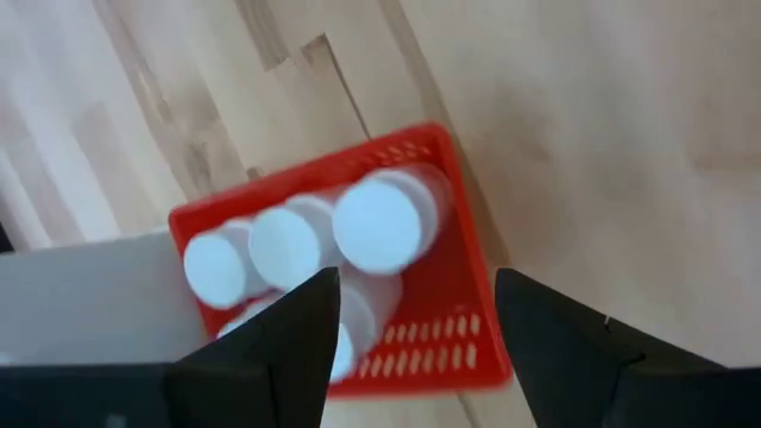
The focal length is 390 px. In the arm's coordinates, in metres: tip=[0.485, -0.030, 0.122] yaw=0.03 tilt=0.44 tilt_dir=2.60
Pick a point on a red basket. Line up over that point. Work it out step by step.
Red basket: pixel (440, 352)
Going straight down, the gripper lands at: (475, 231)
Gap right in the image ≈ -0.011 m
Gap up in the image ≈ -0.058 m
Image right, in the arm's axes = (cos(yaw), sin(yaw)) = (cos(0.03), sin(0.03)) = (1.000, 0.030)
Image up, in the arm's axes = (-sin(yaw), cos(yaw)) = (-0.030, 1.000)
Move = gap right × image right + gap up × image up = -0.011 × (1.000, 0.030) + (-0.058) × (-0.030, 1.000) = (-0.009, -0.058) m
Target = tip + move = (0.485, -0.030) + (-0.009, -0.058) = (0.476, -0.088) m
Distance to move = √((-0.009)² + (-0.058)²) = 0.059 m
Already lined up (within 0.02 m)? 0.059 ≥ 0.02, so no
